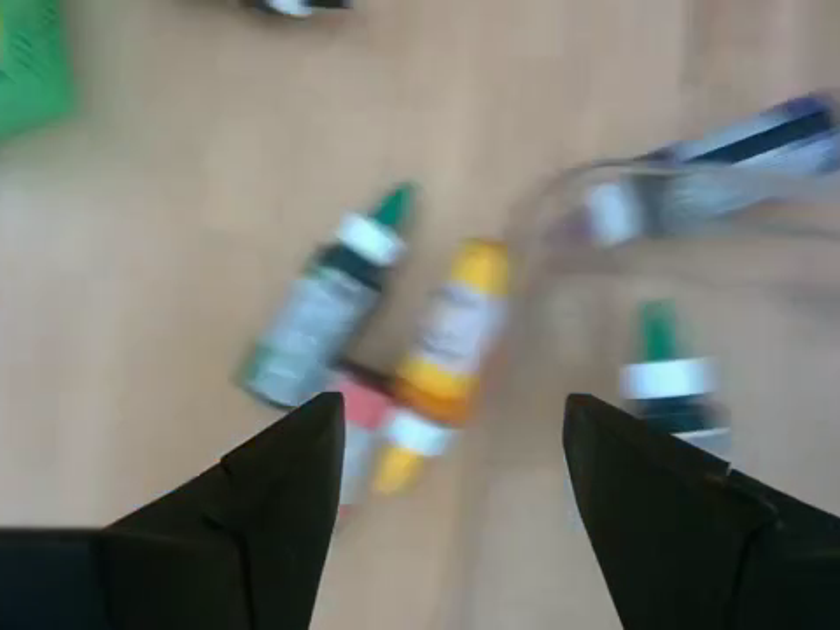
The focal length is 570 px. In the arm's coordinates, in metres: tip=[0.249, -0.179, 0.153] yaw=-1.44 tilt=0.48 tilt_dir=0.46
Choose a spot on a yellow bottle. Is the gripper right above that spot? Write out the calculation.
Yellow bottle: at (436, 375)
Spot straight below the gripper: (482, 396)
Error right in the image ≈ -0.018 m
Error up in the image ≈ 0.009 m
Image right, in the arm's axes = (cos(yaw), sin(yaw)) = (cos(-1.44), sin(-1.44)) = (0.130, -0.991)
Image up, in the arm's axes = (-sin(yaw), cos(yaw)) = (0.991, 0.130)
Move = error right * image right + error up * image up = -0.018 * (0.130, -0.991) + 0.009 * (0.991, 0.130) = (0.007, 0.019) m
New position = tip + move = (0.249, -0.179) + (0.007, 0.019) = (0.256, -0.160) m
Distance to move = sqrt(0.007^2 + 0.019^2) = 0.02025 m
Lined up (within 0.02 m)? 0.02025 >= 0.02, so no
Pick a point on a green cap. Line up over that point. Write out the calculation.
Green cap: at (392, 210)
Spot straight below the gripper: (482, 396)
Error right in the image ≈ -0.038 m
Error up in the image ≈ 0.086 m
Image right, in the arm's axes = (cos(yaw), sin(yaw)) = (cos(-1.44), sin(-1.44)) = (0.130, -0.991)
Image up, in the arm's axes = (-sin(yaw), cos(yaw)) = (0.991, 0.130)
Move = error right * image right + error up * image up = -0.038 * (0.130, -0.991) + 0.086 * (0.991, 0.130) = (0.080, 0.049) m
New position = tip + move = (0.249, -0.179) + (0.080, 0.049) = (0.329, -0.130) m
Distance to move = sqrt(0.080^2 + 0.049^2) = 0.094 m
Lined up before the move (within 0.02 m)? 0.094 >= 0.02, so no
